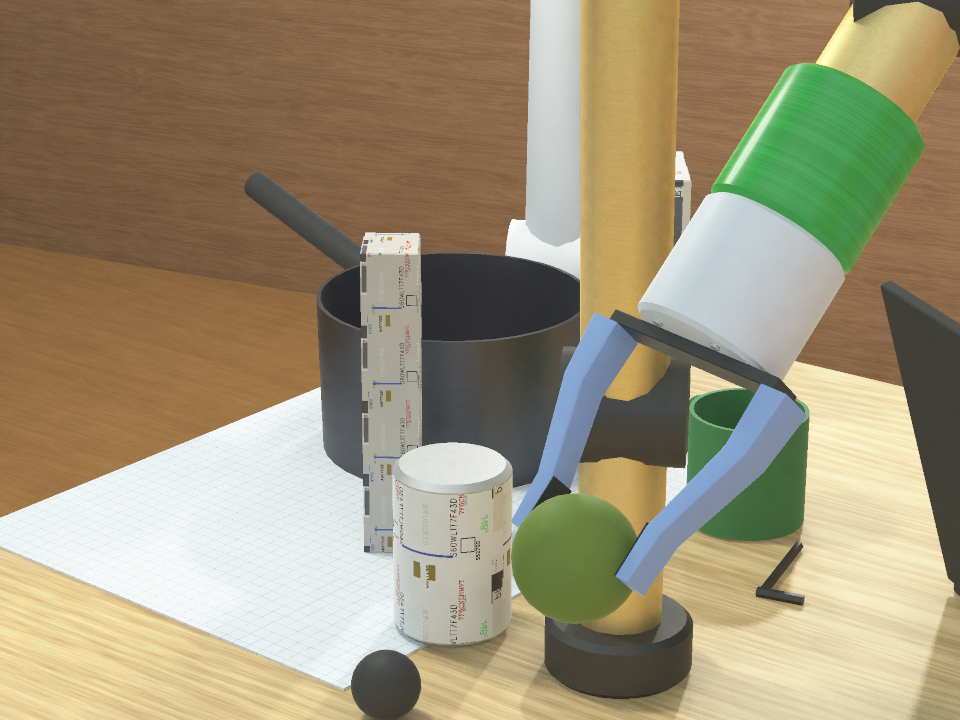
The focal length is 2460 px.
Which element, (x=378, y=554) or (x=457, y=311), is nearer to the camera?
(x=378, y=554)

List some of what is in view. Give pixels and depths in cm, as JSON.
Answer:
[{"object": "hex key", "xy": [774, 577], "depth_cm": 160.5}, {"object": "ball", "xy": [572, 558], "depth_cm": 104.5}]

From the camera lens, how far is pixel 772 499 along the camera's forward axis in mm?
1658

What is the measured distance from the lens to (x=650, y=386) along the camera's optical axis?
140.5 centimetres

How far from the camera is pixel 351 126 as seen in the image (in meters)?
4.338

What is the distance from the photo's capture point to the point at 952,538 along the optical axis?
1563mm

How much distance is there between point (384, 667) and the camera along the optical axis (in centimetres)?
141.7

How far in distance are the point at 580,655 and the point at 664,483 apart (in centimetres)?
11.4

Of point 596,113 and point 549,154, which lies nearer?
point 596,113

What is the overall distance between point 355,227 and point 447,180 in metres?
0.215

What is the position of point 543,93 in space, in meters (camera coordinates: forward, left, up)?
(1.875, -0.048, 0.203)

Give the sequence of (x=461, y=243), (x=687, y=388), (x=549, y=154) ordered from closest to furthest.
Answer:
(x=687, y=388) → (x=549, y=154) → (x=461, y=243)

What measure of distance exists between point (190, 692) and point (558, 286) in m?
0.512

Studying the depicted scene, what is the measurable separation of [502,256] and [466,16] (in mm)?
2352

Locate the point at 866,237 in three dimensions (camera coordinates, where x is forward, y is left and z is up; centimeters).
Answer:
(108.6, -17.1, 5.4)

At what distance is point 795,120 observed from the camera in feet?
3.530

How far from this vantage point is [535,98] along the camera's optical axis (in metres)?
1.881

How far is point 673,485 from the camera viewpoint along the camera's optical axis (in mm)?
1754
